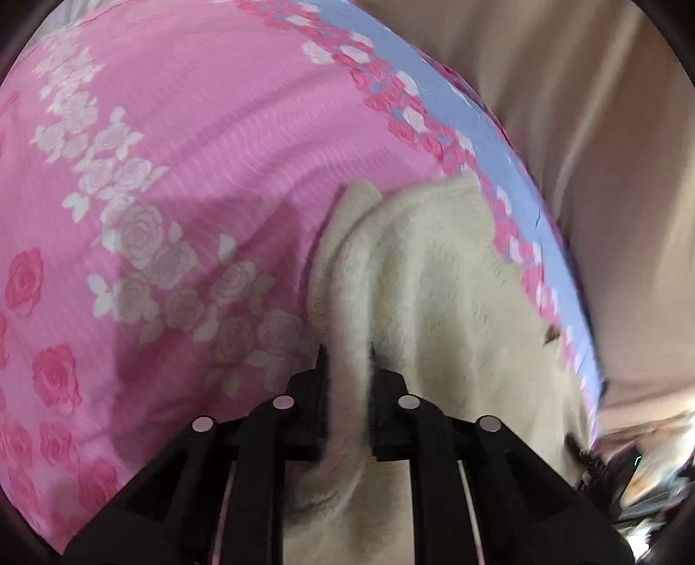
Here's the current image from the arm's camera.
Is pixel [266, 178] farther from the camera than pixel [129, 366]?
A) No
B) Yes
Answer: B) Yes
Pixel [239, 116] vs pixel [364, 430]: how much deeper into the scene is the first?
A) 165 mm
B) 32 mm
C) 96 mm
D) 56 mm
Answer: D) 56 mm
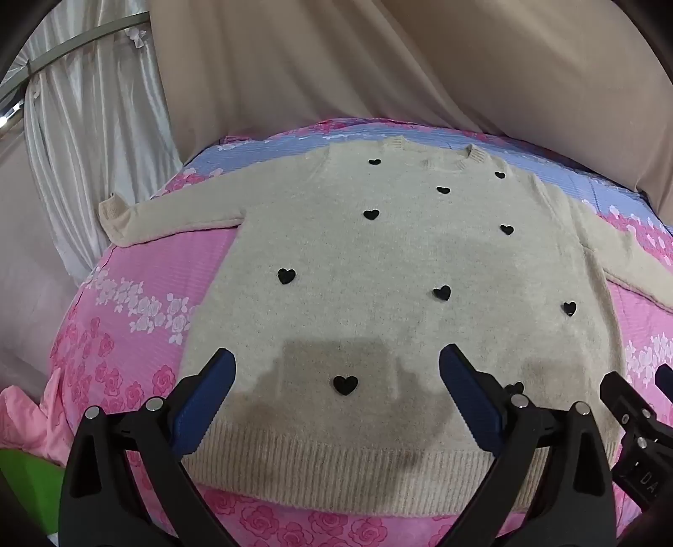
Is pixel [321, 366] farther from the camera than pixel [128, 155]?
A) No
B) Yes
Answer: A) No
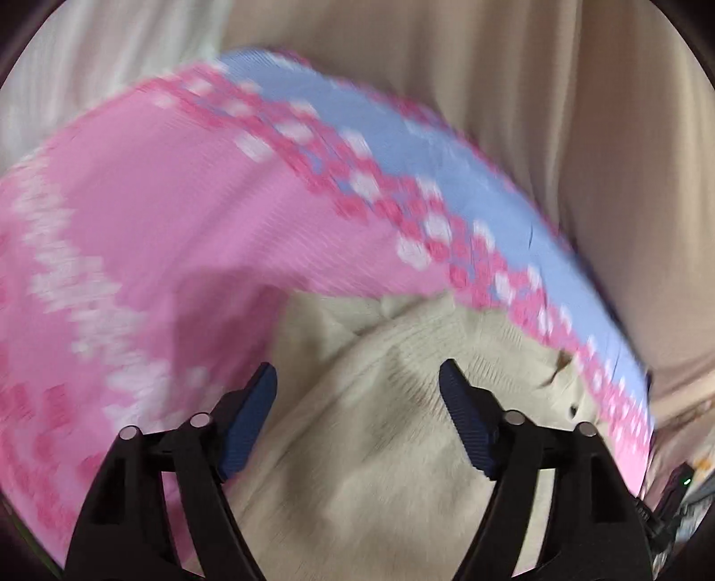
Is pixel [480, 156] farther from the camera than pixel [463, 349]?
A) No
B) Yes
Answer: B) Yes
